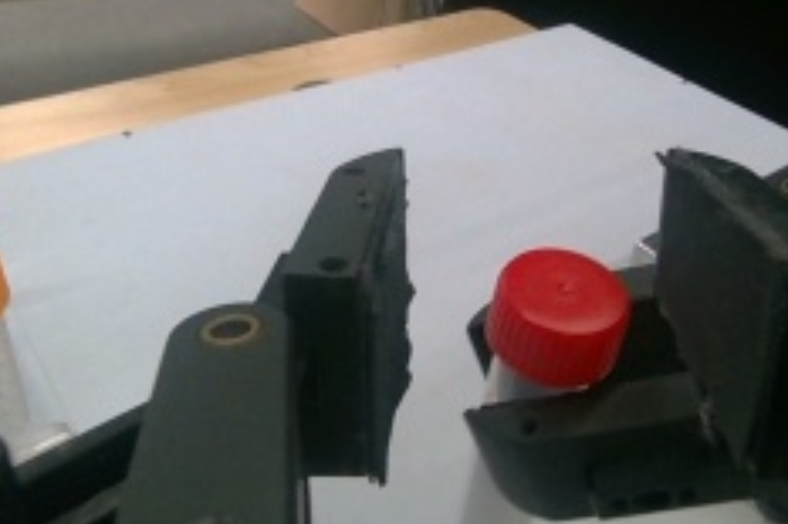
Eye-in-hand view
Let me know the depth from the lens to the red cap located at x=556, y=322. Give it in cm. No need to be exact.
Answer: 11 cm
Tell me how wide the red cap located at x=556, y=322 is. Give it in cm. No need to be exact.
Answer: 2 cm
